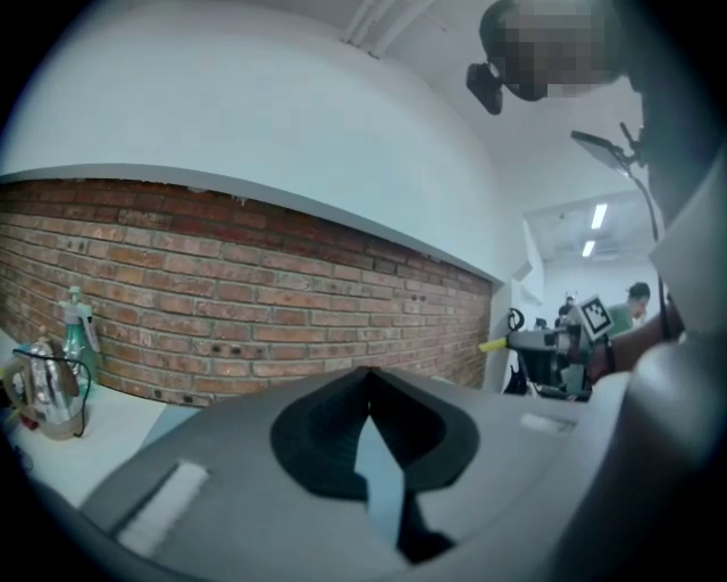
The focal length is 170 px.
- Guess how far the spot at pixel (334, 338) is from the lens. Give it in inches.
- Around 23.7 in
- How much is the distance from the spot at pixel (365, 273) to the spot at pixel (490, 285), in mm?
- Around 1421 mm
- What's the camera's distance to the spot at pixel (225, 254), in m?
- Around 0.418 m
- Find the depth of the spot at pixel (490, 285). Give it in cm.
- Around 145.6 cm
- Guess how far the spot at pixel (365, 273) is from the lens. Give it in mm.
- Around 680 mm
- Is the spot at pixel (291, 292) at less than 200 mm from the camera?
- No
